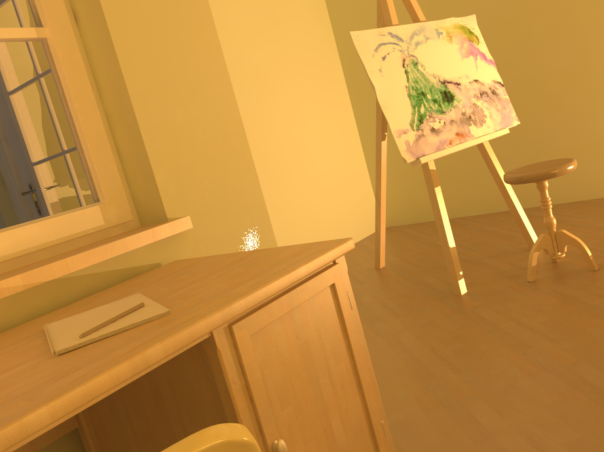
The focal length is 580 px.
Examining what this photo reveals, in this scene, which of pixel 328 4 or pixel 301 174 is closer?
pixel 301 174

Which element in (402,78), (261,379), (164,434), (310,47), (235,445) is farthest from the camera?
(310,47)

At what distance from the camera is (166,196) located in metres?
1.86

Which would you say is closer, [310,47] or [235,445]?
[235,445]

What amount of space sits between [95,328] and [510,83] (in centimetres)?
411

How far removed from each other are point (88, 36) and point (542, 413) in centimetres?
182

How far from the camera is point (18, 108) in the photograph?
5.55 feet

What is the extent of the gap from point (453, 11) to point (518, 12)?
0.51 meters

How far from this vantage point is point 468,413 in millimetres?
1848

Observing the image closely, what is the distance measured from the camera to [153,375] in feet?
4.09

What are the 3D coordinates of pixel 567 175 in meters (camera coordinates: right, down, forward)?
(2.02, -0.38, 4.38)

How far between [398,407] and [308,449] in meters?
0.87

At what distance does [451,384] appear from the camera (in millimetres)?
2070

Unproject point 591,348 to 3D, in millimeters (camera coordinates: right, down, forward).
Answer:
(1030, 439, 2043)

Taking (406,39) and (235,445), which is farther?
(406,39)

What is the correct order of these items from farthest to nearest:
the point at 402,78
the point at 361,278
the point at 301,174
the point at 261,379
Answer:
the point at 301,174
the point at 361,278
the point at 402,78
the point at 261,379

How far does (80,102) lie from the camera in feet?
5.95

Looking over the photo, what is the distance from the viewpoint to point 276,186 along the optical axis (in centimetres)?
440

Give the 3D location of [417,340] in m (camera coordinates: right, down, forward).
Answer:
(0.51, 0.51, 2.55)

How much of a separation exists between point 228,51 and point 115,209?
2.61 metres

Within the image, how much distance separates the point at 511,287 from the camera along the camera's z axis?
290 cm

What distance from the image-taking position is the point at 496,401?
187cm

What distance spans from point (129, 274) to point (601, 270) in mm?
2233
